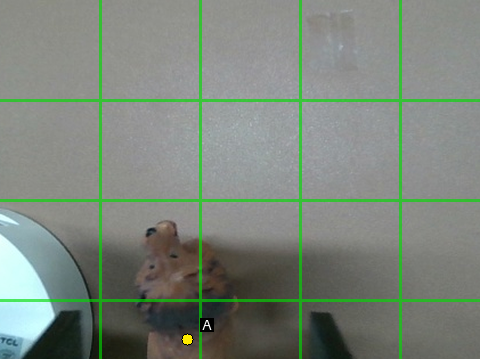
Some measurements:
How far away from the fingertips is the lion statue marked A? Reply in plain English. roughly 21 mm
